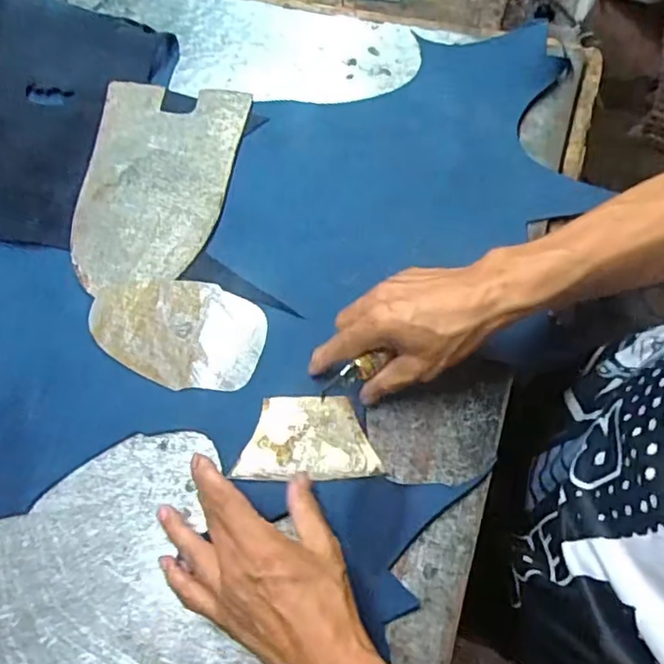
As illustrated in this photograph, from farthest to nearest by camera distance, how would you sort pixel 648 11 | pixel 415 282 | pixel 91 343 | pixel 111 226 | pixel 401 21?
pixel 648 11
pixel 401 21
pixel 111 226
pixel 91 343
pixel 415 282

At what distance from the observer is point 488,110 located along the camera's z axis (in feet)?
1.915

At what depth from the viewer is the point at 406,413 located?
0.460 meters

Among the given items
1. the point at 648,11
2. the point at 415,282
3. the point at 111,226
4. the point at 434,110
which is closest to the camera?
the point at 415,282

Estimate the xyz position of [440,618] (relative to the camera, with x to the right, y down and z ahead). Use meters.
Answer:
(0.075, 0.197, 0.397)

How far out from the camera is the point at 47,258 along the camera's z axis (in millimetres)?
521

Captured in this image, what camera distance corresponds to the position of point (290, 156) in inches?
22.78

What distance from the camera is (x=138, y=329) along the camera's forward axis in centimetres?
48.9

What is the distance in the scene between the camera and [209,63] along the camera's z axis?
0.637 m

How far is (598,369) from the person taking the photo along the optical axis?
1.755 feet

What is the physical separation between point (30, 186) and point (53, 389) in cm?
22.8

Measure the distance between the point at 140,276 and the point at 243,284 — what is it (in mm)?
92

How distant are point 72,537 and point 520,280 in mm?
369

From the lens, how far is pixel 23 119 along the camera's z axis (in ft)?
1.962

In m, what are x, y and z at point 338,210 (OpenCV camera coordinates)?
(0.007, -0.118, 0.560)

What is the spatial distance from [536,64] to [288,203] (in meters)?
0.289

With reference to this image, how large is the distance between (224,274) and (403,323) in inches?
7.39

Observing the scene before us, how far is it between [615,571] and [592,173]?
1.640 m

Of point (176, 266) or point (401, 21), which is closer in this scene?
point (176, 266)

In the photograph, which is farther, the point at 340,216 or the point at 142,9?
the point at 142,9

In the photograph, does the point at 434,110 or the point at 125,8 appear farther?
the point at 125,8

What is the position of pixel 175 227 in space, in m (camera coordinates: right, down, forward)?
(-0.144, -0.096, 0.533)

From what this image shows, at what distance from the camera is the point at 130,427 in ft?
1.511
